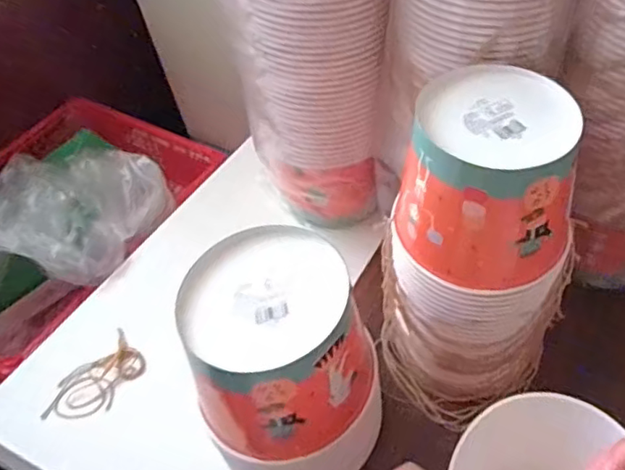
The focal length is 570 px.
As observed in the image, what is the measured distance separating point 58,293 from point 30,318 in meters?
0.05

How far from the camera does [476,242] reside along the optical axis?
0.44 m

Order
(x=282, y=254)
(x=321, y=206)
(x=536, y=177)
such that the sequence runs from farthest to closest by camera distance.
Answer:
1. (x=321, y=206)
2. (x=282, y=254)
3. (x=536, y=177)

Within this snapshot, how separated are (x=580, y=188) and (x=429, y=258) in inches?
8.24

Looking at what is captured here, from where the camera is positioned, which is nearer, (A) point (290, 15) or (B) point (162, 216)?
(A) point (290, 15)

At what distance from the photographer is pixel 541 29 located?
451mm

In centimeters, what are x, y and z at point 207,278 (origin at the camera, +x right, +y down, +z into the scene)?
(-7.8, 3.1, 48.2)

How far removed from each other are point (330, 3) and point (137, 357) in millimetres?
440

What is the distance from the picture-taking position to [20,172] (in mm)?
825

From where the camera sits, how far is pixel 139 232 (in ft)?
2.69

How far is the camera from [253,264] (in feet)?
1.60

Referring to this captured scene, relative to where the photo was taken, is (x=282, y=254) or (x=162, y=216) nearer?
(x=282, y=254)

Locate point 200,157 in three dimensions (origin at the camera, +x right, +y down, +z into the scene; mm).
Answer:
(-215, -162, 1195)

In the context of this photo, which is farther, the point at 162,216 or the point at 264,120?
the point at 162,216

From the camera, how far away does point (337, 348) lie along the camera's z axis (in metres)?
0.45

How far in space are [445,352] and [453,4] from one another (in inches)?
13.00

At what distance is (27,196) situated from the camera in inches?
30.70

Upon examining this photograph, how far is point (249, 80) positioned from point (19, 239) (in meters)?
0.35

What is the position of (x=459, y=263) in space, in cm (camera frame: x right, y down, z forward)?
(12.2, 2.3, 45.9)

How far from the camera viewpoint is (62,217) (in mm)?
782

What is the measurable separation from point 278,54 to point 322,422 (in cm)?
35.0

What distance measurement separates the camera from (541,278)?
48.7 centimetres

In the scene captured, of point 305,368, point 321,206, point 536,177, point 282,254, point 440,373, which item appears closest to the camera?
point 536,177
